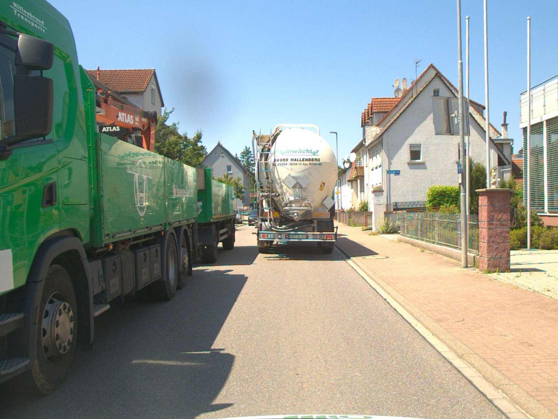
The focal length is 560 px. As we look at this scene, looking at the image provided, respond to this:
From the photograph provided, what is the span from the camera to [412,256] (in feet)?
52.7

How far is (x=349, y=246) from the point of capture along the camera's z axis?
21.0 metres

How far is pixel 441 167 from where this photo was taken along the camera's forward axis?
146ft

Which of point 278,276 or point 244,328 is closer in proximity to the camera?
point 244,328

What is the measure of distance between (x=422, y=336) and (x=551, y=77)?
16052 millimetres

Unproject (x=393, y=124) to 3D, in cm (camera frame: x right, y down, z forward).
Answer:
(920, -647, 4485)

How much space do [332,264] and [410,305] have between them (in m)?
6.58

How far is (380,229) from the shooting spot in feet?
96.5

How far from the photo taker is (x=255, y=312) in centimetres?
817

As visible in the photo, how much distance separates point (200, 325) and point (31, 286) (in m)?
3.23

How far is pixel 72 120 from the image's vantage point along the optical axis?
4.53 meters

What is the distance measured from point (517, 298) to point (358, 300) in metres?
2.50

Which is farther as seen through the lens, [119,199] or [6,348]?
[119,199]

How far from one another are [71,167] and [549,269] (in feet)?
35.5

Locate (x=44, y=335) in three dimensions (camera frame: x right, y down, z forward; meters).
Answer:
(-1.87, 0.96, 4.56)

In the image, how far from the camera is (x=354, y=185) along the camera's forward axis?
6393cm

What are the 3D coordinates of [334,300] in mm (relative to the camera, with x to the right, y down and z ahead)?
(912, 1422, 9211)

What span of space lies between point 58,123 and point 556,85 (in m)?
18.8

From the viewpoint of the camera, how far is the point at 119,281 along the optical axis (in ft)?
21.8

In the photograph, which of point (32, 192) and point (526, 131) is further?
point (526, 131)

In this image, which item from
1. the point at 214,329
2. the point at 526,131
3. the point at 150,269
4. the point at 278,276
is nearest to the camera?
the point at 214,329

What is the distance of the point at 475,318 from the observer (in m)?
7.39

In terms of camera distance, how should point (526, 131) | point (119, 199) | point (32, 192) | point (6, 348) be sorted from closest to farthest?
point (6, 348) → point (32, 192) → point (119, 199) → point (526, 131)
